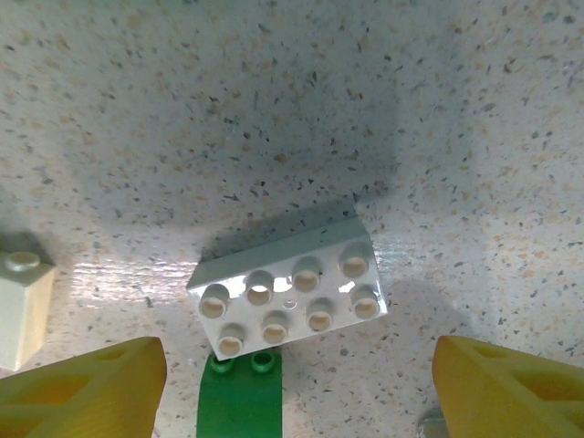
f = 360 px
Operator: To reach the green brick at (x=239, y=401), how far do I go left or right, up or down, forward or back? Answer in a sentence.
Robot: Expressed in the hand's own frame, the displacement to the green brick at (x=239, y=401) is 22 millimetres left, 47 millimetres down and 21 millimetres forward.
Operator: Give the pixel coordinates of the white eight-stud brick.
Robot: (x=290, y=294)
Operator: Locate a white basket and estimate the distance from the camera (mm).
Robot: This image doesn't seem to have a white basket in it.
